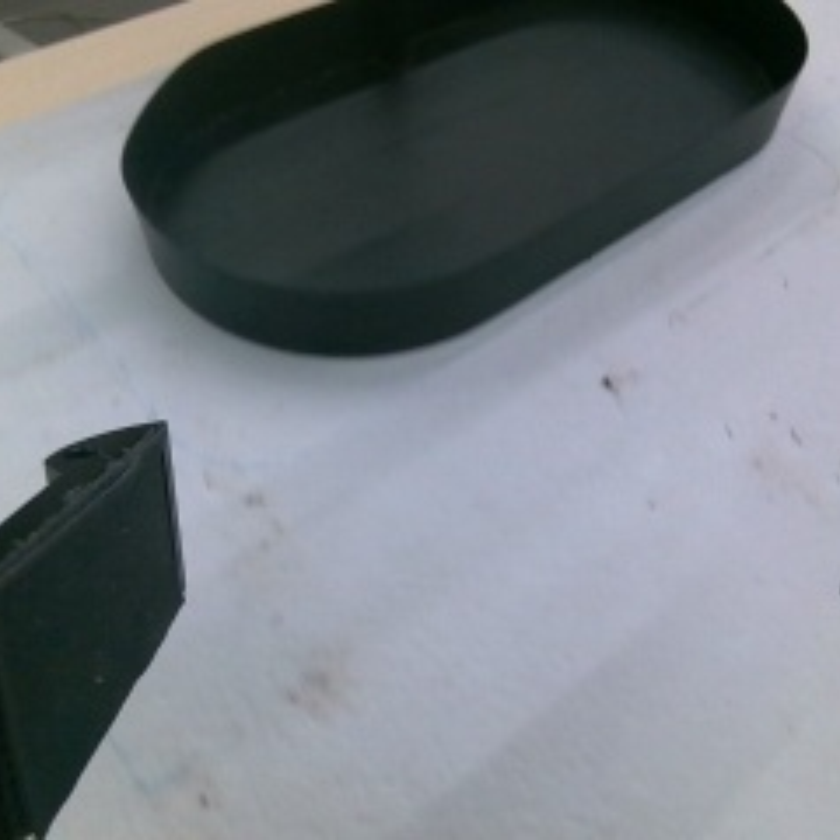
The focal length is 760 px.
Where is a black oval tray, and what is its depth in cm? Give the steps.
Pixel: (397, 152)
Edges: (124, 176), (715, 176)
Span in pixels = 715 − 124 = 591 px
True span ≈ 21.9 cm
Depth = focal length × true span ÷ span in pixels = 760 × 21.9 ÷ 591 = 28.2 cm
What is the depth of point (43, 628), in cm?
6.7
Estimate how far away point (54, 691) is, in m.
0.067
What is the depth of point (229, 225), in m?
0.276
